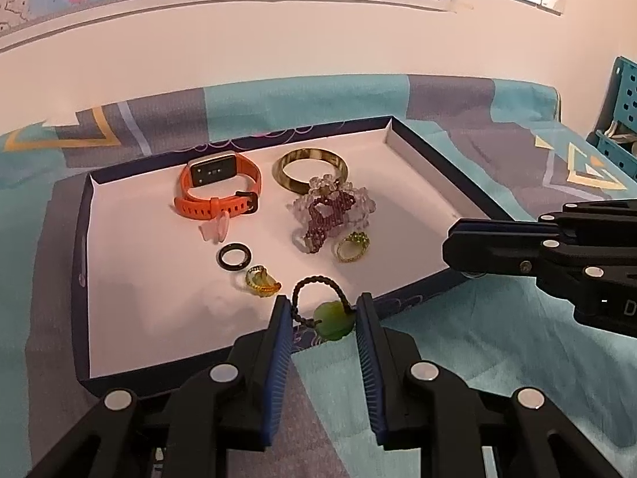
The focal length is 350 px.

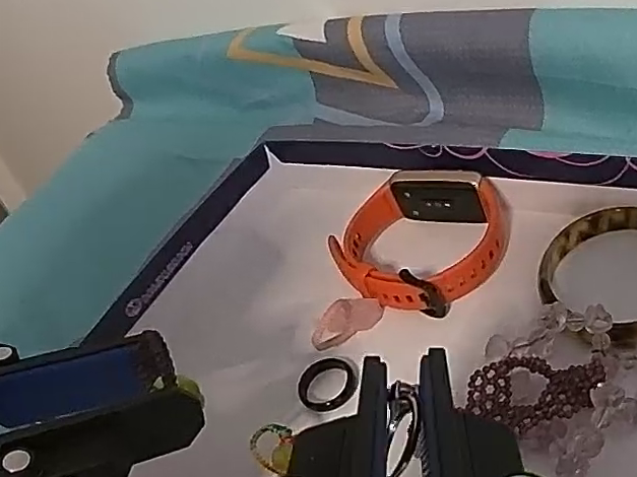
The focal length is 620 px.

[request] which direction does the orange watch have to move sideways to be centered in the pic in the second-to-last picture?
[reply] right
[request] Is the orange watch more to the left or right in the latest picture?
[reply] right
